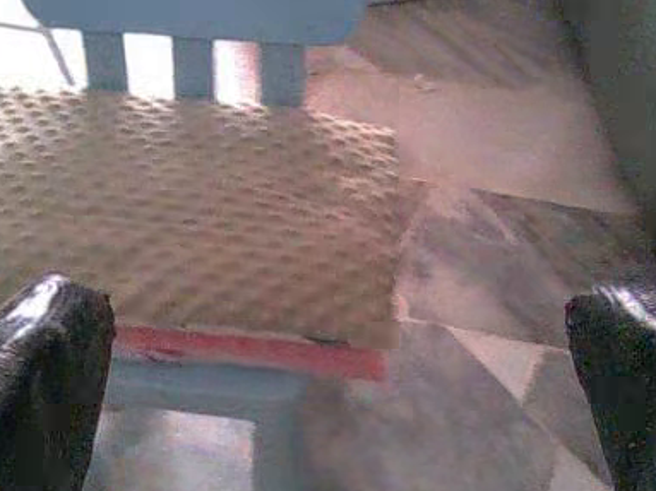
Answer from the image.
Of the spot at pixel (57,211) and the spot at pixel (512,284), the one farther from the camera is the spot at pixel (512,284).
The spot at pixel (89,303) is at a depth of 95 millimetres.
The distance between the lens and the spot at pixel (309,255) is 533 millimetres.
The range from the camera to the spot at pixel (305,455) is 689 millimetres.
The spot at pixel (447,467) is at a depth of 852 millimetres.
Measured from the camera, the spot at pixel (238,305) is 512 millimetres away.
